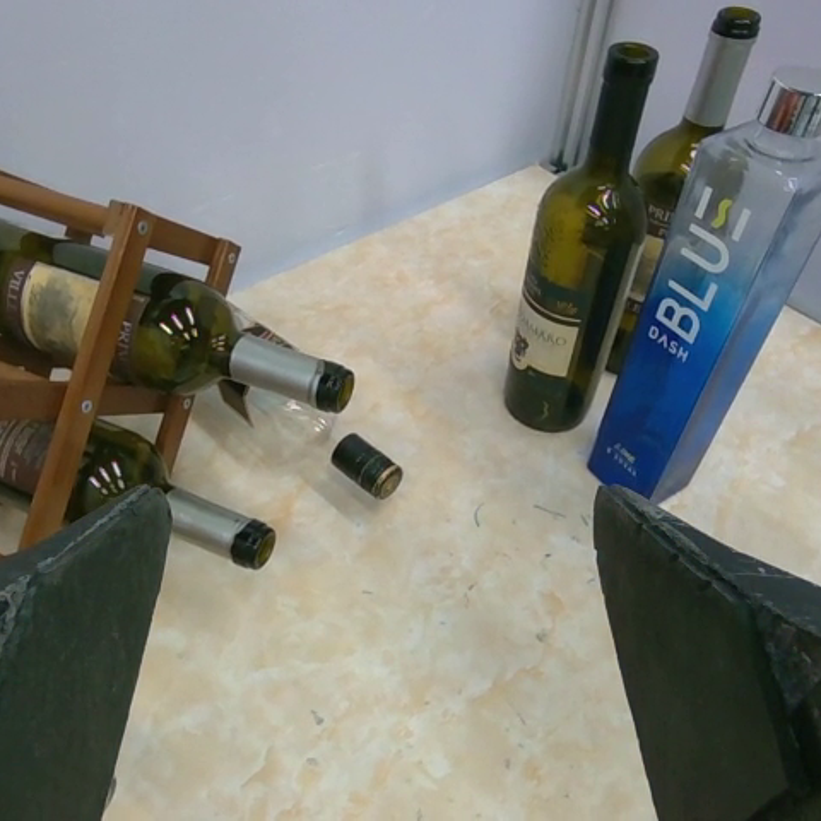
(1) If a cloth were dragged sideways across the view toward the right, which would be the final one it met, the black cap at pixel (358, 460) or the green wine bottle at pixel (182, 349)?
Solution: The black cap.
(2) If a pointer landed on the black cap at pixel (358, 460) when it was meant for the green wine bottle at pixel (182, 349), which direction would correct it, left or right?
Solution: Left.
